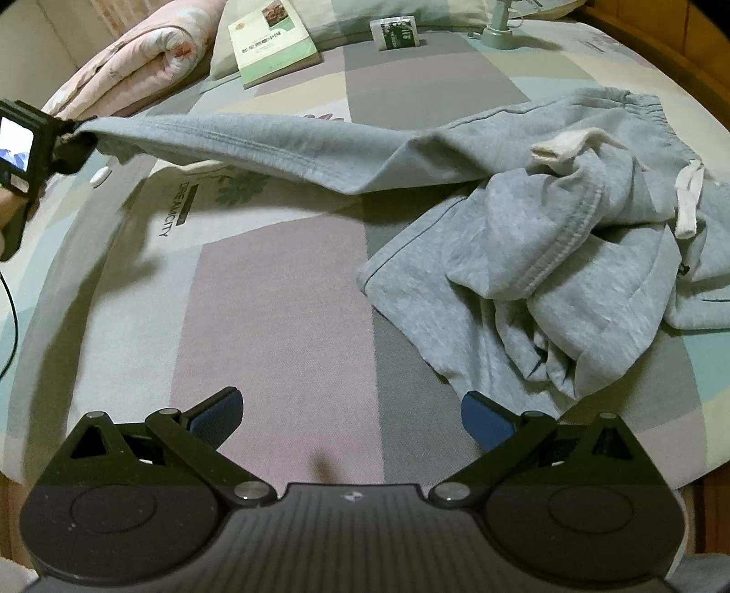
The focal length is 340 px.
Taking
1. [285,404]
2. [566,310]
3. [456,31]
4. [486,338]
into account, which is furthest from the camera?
[456,31]

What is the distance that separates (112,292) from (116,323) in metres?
0.054

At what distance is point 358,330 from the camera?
0.231 meters

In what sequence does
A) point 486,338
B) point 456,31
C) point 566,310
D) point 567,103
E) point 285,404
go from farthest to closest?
point 456,31 → point 567,103 → point 285,404 → point 486,338 → point 566,310

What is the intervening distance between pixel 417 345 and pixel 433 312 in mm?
23

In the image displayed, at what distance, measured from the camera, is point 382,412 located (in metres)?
0.201

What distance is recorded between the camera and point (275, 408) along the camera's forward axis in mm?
217

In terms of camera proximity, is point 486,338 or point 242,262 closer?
point 486,338

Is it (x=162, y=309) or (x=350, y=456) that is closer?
(x=350, y=456)

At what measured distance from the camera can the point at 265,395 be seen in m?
0.224

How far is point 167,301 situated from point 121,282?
0.341 feet

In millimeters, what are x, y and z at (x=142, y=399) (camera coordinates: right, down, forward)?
(-183, 73, 246)

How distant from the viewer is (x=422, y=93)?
0.375m

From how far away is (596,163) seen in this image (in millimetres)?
103

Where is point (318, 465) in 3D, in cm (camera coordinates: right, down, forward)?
(-2.2, 9.3, 19.4)

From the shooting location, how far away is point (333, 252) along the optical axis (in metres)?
0.270

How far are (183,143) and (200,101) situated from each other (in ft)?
1.493

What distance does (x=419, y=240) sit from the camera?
23.4 centimetres

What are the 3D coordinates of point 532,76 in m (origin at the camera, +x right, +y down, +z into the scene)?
(0.264, -0.354, 0.361)

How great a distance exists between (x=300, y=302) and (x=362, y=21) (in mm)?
644

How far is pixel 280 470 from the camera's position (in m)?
0.198

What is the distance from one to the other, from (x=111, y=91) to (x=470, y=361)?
116.9cm

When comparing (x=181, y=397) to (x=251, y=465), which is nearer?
(x=251, y=465)
